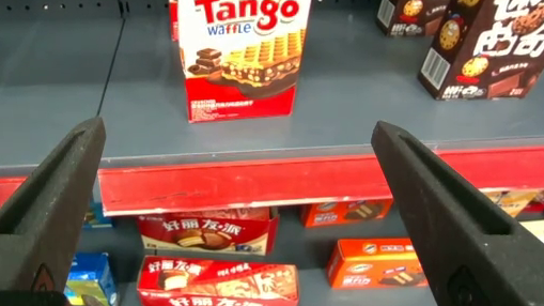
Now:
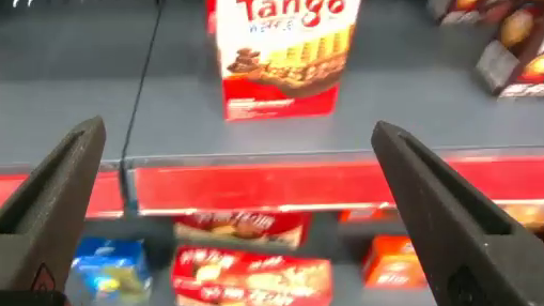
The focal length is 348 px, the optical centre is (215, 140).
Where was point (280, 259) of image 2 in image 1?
[247, 266]
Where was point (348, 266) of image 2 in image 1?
[314, 271]
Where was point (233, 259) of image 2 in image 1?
[200, 268]
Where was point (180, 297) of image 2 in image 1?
out of view
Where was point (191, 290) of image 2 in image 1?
[160, 301]
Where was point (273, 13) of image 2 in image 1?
[230, 15]
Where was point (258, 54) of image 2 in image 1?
[217, 55]
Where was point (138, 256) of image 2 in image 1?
[103, 269]
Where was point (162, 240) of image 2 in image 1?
[128, 253]
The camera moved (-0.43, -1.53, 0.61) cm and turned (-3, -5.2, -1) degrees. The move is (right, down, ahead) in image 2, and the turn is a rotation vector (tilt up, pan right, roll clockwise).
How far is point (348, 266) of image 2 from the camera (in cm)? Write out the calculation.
Same point in image 1: (314, 271)
Lens distortion: small
With the camera's turn undone = (314, 271) rotated by (3, 5.2, 1) degrees = (345, 256)
Parallax in y = 256 − 266 = -10 px
Pixels from centre = 256 − 140 = 116 px
Depth = (focal length × move down − pixels from centre × move ahead) ÷ parallax = (348 × (-1.53) − 116 × 0.61) ÷ (-10) = (-532.44 − 70.76) ÷ (-10) = -603.2 ÷ (-10) = 60.3 cm
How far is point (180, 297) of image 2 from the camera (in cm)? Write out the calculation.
Same point in image 1: out of view, so can't triangulate
Depth by eye ≈ 52.5 cm
